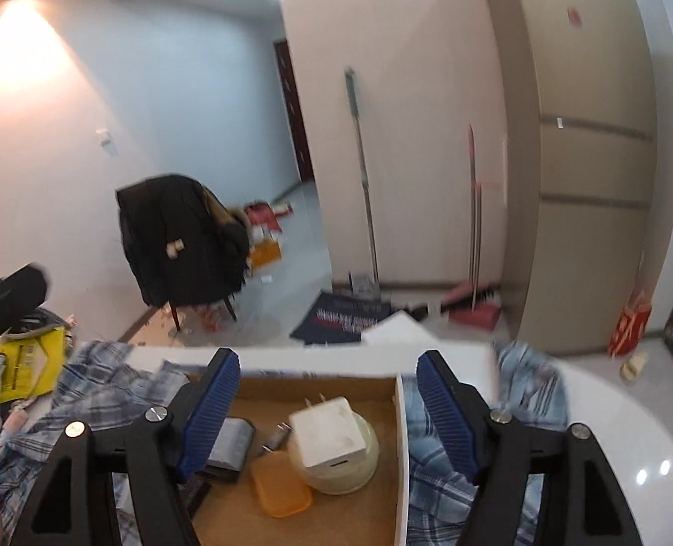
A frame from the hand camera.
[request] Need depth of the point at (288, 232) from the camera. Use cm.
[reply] 281.7 centimeters
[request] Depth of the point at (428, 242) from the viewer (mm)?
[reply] 1494 millimeters
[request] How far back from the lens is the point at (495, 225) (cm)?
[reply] 135.3 centimeters
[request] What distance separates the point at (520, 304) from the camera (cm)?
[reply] 108.2 centimeters
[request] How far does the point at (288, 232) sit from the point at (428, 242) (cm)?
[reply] 162.5 centimeters
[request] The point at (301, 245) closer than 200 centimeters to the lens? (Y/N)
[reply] N
